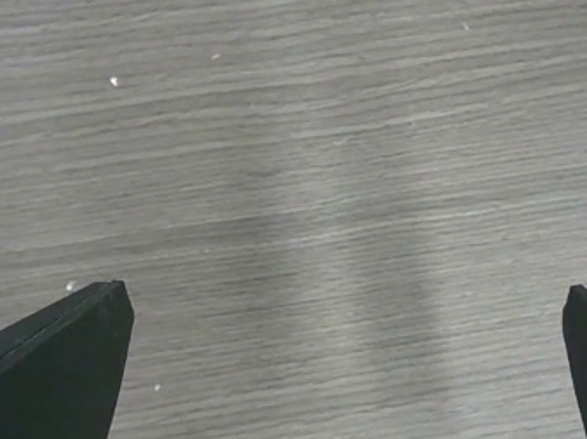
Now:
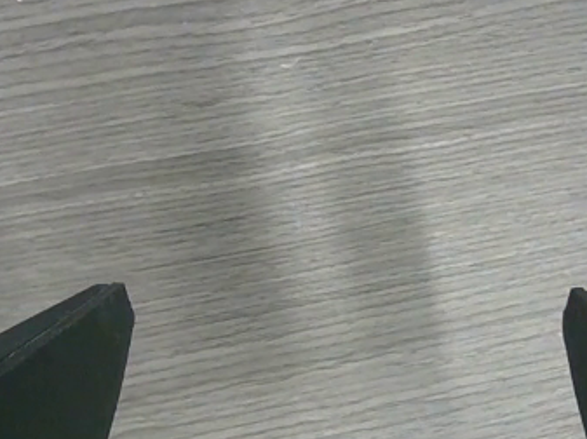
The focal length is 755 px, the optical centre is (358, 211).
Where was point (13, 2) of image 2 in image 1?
[110, 86]
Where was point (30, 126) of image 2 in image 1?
[118, 190]
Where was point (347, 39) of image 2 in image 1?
[390, 121]
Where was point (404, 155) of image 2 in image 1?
[440, 223]
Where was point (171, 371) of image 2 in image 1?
[227, 409]
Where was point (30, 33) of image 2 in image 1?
[123, 112]
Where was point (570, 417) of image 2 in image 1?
out of view
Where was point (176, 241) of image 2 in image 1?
[237, 292]
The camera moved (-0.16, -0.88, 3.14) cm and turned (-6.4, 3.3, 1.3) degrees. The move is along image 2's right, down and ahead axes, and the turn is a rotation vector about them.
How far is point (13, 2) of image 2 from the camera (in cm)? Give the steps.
Same point in image 1: (110, 86)
Lens distortion: small
With the camera's turn undone = (110, 86) rotated by (6.4, -3.3, -1.3) degrees = (50, 0)
Shift in x = 50 - 13 = 37 px
Pixels from centre = 50 - 358 = -308 px
Depth = (focal length * move right - pixels from centre * move ahead) / shift = (755 * (-0.16) - (-308) * 3.14) / 37 = (-120.8 - (-967.12)) / 37 = 846.32 / 37 = 22.9 cm
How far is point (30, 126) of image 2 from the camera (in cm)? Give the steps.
Same point in image 1: (118, 190)
Lens distortion: small
With the camera's turn undone = (118, 190) rotated by (6.4, -3.3, -1.3) degrees = (65, 110)
Shift in x = 65 - 30 = 35 px
Pixels from centre = 65 - 358 = -293 px
Depth = (focal length * move right - pixels from centre * move ahead) / shift = (755 * (-0.16) - (-293) * 3.14) / 35 = (-120.8 - (-920.02)) / 35 = 799.22 / 35 = 22.8 cm
